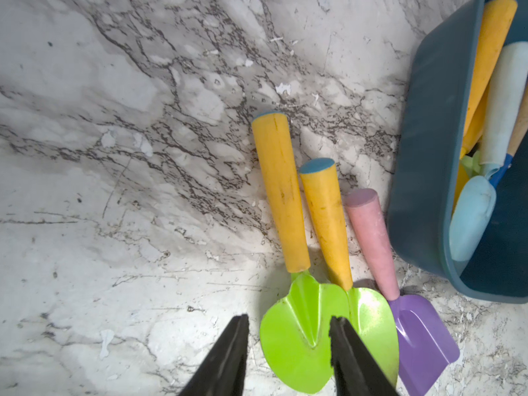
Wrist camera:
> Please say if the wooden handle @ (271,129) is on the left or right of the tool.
left
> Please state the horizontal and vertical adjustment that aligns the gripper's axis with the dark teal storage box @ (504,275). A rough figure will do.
22 cm right; 7 cm down
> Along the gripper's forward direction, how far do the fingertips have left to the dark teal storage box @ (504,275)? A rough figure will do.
about 10 cm
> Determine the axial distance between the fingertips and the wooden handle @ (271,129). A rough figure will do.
about 9 cm
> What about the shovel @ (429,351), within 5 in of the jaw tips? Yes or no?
no
